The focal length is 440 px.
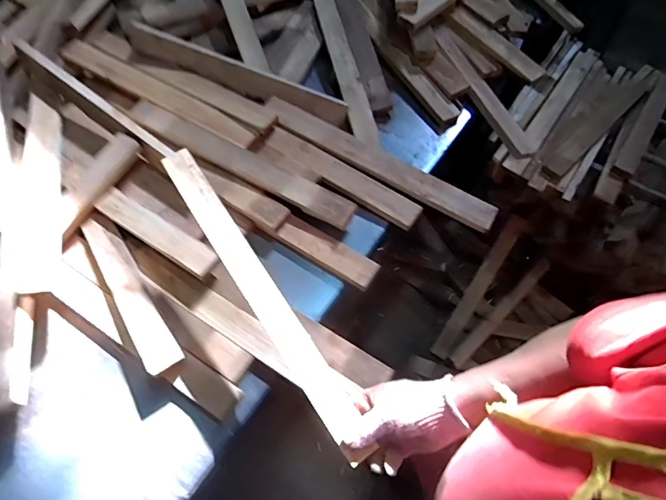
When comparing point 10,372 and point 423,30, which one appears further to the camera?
point 423,30

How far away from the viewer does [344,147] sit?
0.87 m

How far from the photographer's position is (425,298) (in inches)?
61.71

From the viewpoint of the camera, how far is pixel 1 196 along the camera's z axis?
0.81 meters

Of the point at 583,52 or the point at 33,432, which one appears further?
the point at 583,52

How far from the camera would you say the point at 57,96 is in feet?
2.97

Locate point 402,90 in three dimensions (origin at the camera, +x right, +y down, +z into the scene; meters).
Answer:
(0.161, -0.373, 1.019)

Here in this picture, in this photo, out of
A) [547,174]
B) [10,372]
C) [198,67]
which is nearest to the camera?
[10,372]

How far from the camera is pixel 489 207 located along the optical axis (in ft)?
2.66

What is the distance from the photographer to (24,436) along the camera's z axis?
2.129 ft

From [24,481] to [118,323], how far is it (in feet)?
0.80

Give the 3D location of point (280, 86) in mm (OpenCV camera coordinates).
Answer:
(-113, -350, 934)

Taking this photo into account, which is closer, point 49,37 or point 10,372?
point 10,372

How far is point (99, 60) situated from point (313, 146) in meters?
0.54

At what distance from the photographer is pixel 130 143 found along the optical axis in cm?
81.2

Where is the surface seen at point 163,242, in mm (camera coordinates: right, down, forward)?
(-289, -12, 745)

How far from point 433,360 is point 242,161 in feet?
3.08

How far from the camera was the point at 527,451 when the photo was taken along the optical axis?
0.27 m

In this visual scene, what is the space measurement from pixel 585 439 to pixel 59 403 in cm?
72.1

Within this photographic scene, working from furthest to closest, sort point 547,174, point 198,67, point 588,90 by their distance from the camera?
point 588,90 → point 547,174 → point 198,67

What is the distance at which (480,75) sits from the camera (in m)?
1.01

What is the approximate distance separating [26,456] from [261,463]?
67.2 cm

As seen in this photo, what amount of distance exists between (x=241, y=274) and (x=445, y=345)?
103.8 cm
